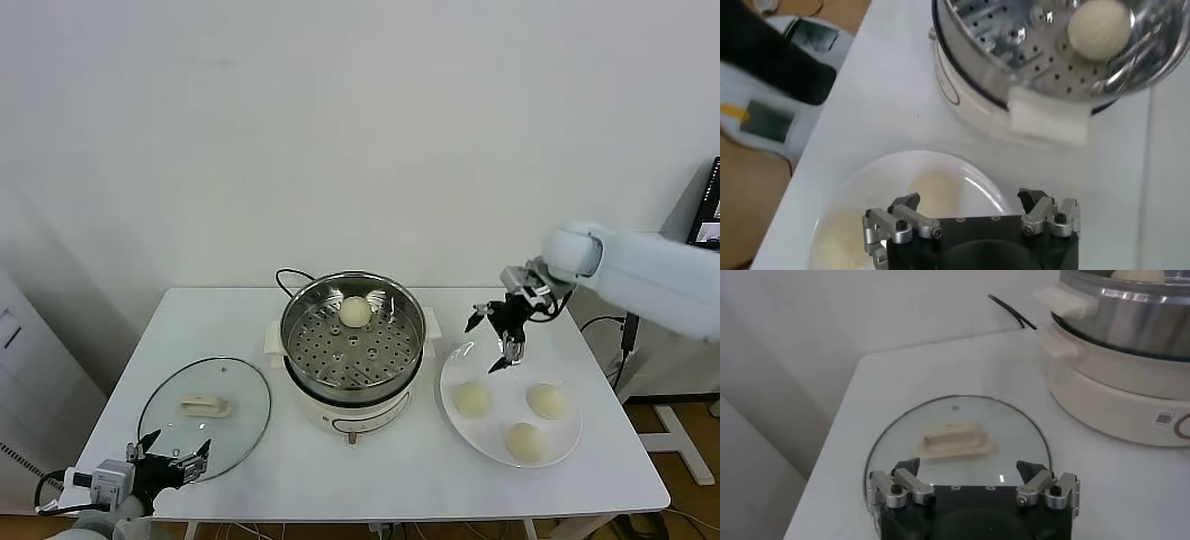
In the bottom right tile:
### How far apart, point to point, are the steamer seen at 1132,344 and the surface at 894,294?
~501 millimetres

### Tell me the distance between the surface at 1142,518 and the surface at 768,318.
~810 millimetres

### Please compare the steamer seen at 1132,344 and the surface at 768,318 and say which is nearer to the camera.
The steamer seen at 1132,344

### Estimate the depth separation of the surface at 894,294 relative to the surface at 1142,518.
~292 millimetres

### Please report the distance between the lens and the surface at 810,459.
~891 millimetres

